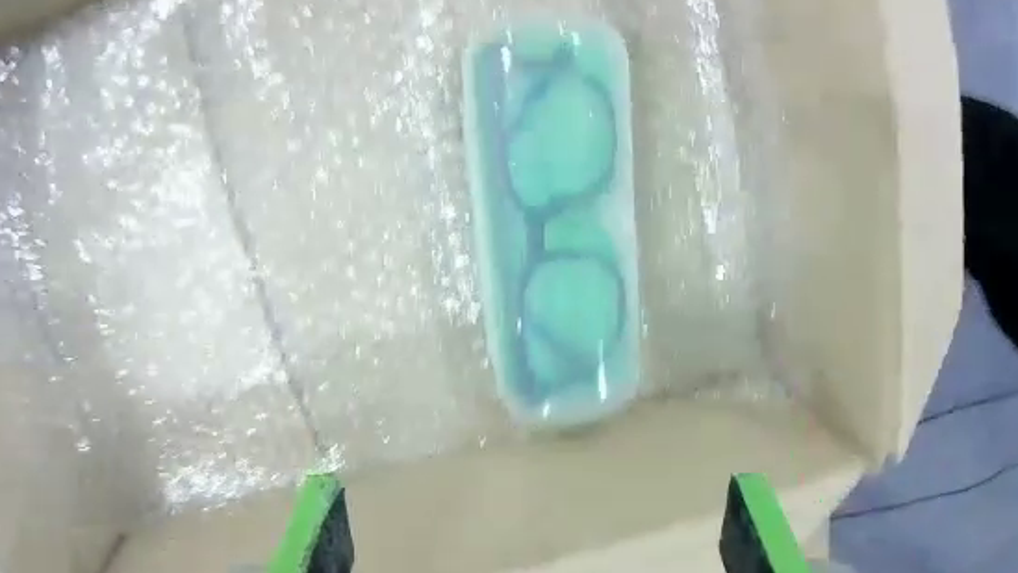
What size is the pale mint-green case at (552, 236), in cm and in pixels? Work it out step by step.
Real size: about 15.3 cm
Edges: (543, 22), (561, 424)
Apparent size = sqrt((561 - 543)^2 + (424 - 22)^2) = 402 px
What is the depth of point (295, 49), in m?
0.23
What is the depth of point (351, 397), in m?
0.28
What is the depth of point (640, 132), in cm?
25.8
